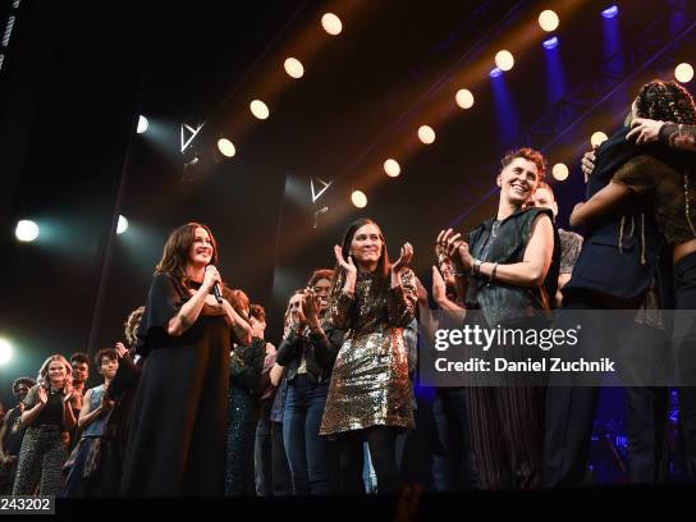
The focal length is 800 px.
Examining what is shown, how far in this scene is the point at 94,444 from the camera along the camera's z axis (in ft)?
16.4

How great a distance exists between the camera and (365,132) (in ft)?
25.3

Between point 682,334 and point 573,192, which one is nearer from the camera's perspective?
point 682,334

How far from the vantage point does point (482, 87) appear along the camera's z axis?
7404 mm

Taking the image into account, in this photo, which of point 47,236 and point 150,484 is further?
point 47,236

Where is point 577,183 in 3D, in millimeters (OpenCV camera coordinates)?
(2087, -703, 7262)

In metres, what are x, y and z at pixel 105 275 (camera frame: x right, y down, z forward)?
(-1.88, 0.11, 6.19)

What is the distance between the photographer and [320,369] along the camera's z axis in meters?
4.45

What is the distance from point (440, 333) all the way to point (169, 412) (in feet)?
4.22

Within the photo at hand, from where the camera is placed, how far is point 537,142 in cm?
730

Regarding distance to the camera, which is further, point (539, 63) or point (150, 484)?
point (539, 63)

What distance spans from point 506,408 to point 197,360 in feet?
4.96

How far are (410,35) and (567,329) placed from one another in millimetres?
4685

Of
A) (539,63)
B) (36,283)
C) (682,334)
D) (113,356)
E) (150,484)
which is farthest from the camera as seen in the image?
(539,63)

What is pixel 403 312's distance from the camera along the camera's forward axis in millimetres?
3836

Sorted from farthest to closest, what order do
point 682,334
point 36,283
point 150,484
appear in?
point 36,283
point 150,484
point 682,334

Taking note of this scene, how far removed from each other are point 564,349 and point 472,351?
360 mm

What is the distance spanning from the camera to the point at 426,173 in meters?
7.88

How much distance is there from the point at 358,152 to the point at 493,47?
164 centimetres

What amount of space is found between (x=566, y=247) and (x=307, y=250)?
4195 millimetres

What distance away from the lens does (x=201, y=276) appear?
158 inches

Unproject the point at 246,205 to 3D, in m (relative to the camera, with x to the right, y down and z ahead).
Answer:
(-0.98, -0.54, 7.74)

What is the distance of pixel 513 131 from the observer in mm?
7408
